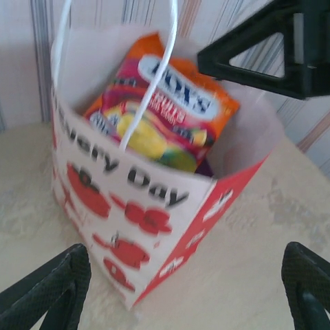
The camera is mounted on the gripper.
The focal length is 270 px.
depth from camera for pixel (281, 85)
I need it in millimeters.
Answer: 163 mm
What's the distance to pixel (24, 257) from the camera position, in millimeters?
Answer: 357 mm
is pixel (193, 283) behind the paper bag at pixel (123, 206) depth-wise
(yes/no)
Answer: yes
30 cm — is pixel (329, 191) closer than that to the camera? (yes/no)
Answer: no
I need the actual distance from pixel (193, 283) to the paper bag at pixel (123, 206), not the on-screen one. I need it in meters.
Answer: 0.243 m
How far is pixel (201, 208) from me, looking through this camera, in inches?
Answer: 7.4 in
